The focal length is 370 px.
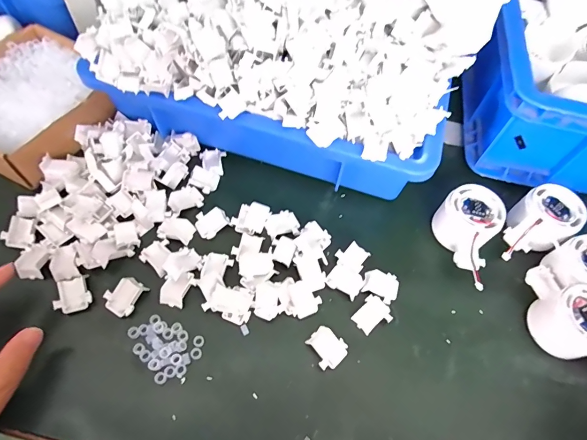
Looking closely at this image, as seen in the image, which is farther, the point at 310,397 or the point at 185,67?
the point at 185,67

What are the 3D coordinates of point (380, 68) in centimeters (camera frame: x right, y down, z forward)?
(8.5, -14.7, 35.7)

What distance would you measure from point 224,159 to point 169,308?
0.18m

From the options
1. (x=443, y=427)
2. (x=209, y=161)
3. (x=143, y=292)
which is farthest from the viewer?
(x=209, y=161)

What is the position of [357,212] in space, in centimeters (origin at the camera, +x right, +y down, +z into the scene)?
(7.3, -0.9, 41.6)

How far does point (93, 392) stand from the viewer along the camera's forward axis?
1.013 ft

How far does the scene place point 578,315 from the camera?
0.31 metres

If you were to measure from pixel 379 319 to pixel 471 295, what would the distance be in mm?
106

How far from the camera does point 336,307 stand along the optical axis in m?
0.35

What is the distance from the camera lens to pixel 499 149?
409mm

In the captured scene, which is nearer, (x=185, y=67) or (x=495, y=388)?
(x=495, y=388)

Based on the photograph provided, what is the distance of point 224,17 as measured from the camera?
0.35 meters

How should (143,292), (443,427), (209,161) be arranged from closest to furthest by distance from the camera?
(443,427) → (143,292) → (209,161)

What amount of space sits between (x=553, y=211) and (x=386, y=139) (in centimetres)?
18.9

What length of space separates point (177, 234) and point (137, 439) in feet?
0.58

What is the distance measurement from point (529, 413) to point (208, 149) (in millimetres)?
408

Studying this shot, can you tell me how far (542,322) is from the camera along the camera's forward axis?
13.09 inches

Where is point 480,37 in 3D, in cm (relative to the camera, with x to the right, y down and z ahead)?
(18.0, -17.6, 35.1)

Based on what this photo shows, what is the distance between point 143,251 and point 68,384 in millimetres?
124

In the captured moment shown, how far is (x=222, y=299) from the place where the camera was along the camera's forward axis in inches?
13.28

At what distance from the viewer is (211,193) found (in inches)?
15.99

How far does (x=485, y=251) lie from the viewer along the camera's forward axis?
389mm

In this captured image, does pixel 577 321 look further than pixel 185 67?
No
